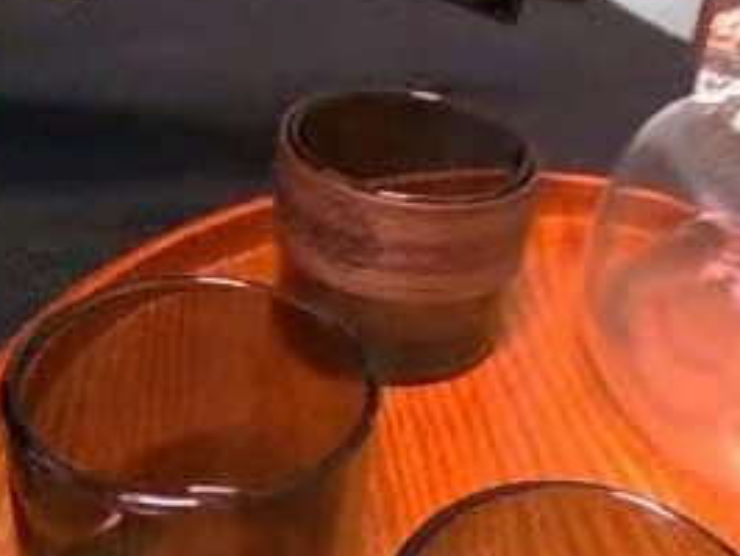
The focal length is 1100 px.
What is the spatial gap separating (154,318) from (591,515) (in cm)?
9.7

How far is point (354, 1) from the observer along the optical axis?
580 mm

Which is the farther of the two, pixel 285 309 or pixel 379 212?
pixel 379 212

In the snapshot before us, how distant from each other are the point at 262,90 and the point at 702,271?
0.258 meters

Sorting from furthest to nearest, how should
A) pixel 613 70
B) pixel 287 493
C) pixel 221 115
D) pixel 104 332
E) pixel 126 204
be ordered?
pixel 613 70 > pixel 221 115 > pixel 126 204 > pixel 104 332 > pixel 287 493

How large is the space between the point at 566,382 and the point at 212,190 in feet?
0.495

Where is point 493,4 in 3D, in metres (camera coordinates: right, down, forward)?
(0.034, -0.074, 0.297)

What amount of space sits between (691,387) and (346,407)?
0.093 meters

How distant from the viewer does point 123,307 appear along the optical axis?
0.224 meters

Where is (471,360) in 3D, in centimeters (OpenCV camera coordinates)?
(2.9, 2.3, 30.9)

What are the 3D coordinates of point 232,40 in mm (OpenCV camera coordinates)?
(-61, -108, 516)

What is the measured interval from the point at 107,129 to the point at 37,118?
26 mm

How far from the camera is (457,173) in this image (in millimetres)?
323

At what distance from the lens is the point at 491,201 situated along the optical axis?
279 millimetres

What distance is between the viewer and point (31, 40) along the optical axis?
1.615 feet

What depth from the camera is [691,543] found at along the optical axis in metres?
0.181

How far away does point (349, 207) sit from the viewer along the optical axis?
0.276m

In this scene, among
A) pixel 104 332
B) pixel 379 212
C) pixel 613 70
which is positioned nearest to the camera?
pixel 104 332

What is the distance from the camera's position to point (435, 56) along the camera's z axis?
1.717ft

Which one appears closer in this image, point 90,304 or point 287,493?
point 287,493

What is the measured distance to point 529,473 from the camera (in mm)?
276

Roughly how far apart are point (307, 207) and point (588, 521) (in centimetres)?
12.6
